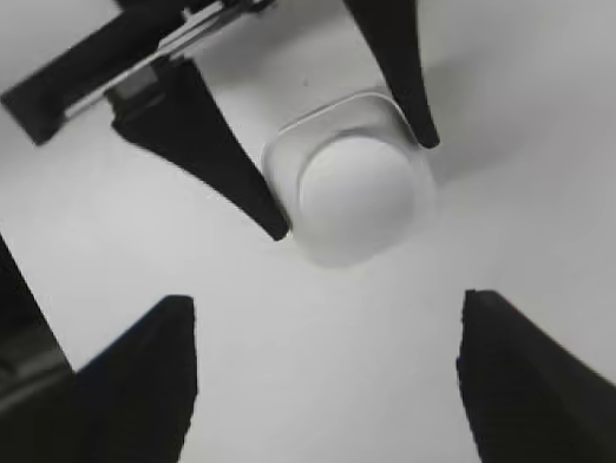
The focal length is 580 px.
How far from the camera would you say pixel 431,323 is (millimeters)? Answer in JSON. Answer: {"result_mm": 317}
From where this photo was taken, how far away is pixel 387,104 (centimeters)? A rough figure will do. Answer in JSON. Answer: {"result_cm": 21}
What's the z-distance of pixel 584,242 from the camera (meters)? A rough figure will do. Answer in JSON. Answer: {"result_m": 0.31}
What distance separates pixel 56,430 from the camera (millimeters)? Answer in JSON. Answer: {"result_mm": 75}
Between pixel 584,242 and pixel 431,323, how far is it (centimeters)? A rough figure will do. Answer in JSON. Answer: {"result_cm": 9}
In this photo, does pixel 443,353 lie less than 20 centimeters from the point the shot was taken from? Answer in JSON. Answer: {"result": false}
